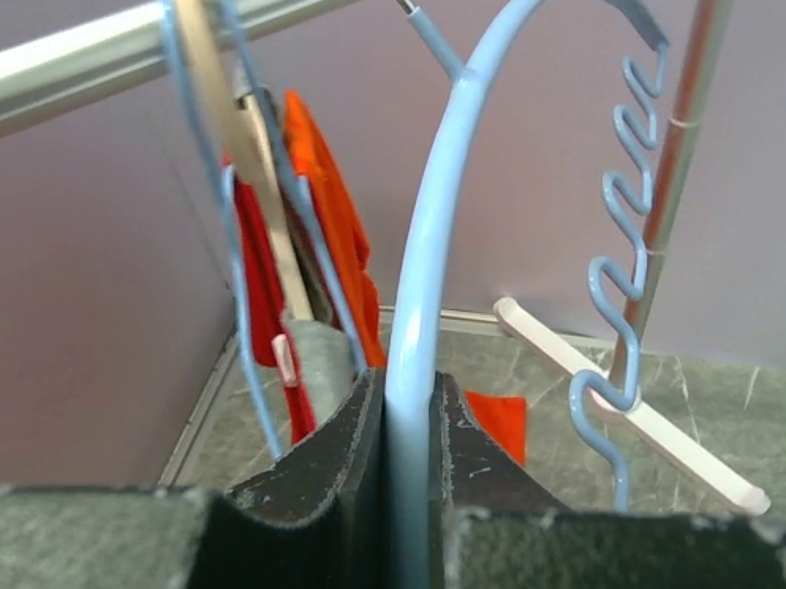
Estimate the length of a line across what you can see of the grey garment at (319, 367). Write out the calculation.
True size ≈ 2.1 cm
Edge pixels: (300, 373), (352, 359)
Apparent size = sqrt((352 - 300)^2 + (373 - 359)^2) = 54 px
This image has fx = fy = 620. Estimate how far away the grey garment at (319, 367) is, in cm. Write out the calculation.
Depth = focal length * true size / apparent size = 620 * 2.1 / 54 = 24.1 cm
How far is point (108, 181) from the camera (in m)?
0.59
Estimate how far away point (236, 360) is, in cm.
80.1
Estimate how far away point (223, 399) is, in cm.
75.2
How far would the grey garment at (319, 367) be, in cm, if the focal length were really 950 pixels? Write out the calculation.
Depth = focal length * true size / apparent size = 950 * 2.1 / 54 = 36.9 cm
